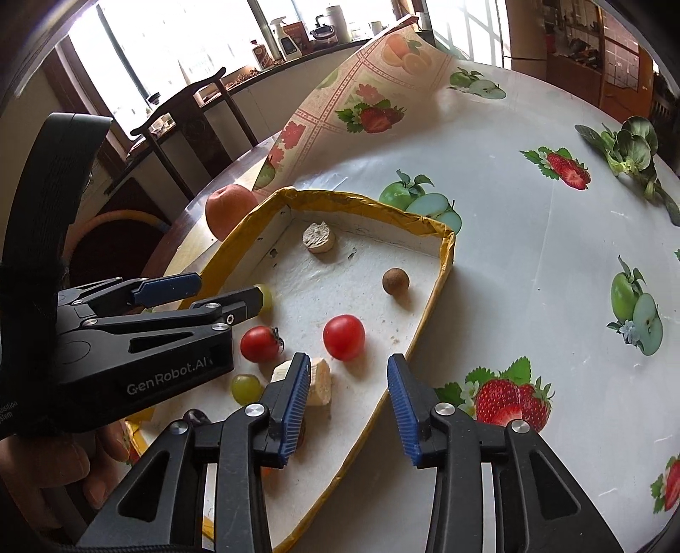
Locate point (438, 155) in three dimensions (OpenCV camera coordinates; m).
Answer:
(0.103, -0.154, 0.253)

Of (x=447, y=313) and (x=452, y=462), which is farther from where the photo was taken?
(x=447, y=313)

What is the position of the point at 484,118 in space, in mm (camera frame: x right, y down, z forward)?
(176, -221, 245)

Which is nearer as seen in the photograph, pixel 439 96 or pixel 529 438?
pixel 529 438

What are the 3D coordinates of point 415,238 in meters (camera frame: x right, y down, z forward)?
(0.058, -0.047, 0.215)

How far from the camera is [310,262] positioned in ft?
0.818

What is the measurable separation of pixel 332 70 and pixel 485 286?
1.310 m

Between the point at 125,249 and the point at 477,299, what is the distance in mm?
1356

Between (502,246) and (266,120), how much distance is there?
1.194m

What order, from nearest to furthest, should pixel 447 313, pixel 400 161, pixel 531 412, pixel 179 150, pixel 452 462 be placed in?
pixel 452 462, pixel 531 412, pixel 447 313, pixel 400 161, pixel 179 150

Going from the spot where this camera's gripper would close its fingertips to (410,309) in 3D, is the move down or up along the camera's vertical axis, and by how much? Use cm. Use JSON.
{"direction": "up", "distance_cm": 2.4}

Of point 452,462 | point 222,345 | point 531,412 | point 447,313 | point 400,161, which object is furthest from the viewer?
point 400,161

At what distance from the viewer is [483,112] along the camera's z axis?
0.248 meters

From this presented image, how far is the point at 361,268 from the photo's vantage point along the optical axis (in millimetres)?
231

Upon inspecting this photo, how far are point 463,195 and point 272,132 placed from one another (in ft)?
3.740

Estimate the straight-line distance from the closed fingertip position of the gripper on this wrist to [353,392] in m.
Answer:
0.060

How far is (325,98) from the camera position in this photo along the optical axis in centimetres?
28.8

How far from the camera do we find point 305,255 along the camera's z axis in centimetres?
25.4

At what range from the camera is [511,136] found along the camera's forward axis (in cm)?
22.5

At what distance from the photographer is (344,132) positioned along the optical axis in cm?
31.3

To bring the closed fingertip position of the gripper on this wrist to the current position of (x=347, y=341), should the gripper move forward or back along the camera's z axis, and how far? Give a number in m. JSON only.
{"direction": "forward", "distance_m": 0.047}

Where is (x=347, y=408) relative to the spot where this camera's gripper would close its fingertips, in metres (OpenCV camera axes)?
(-0.001, 0.045, 0.043)

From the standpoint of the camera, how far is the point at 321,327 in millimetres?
212

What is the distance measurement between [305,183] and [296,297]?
0.167 m

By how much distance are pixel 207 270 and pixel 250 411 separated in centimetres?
18.5

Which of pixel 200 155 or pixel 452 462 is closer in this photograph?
pixel 452 462

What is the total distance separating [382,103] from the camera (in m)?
0.303
